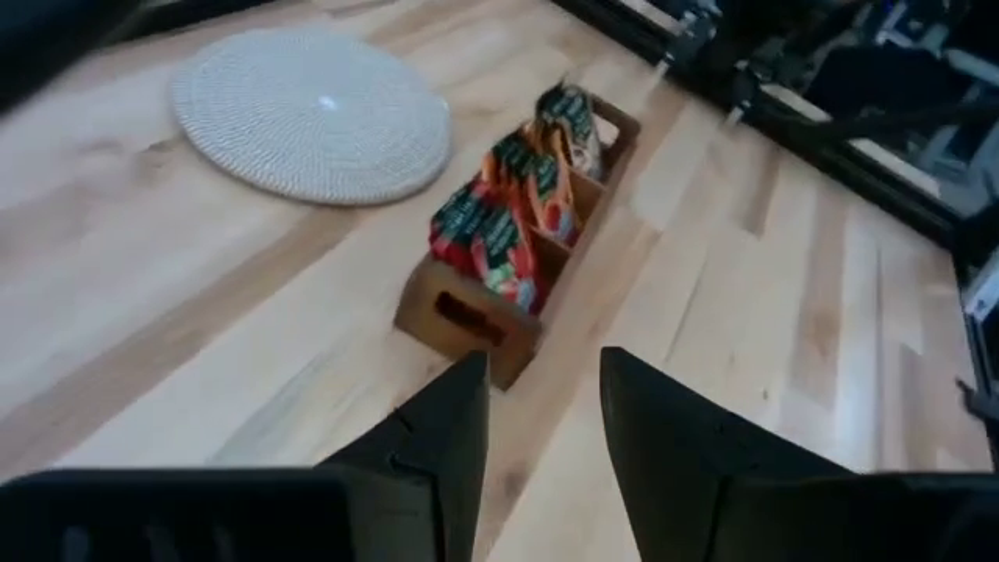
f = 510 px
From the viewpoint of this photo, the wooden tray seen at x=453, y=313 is 277 mm away.
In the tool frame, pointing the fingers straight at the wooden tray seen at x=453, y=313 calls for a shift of 38 mm to the left and 53 mm down.
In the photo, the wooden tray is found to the left of the gripper.
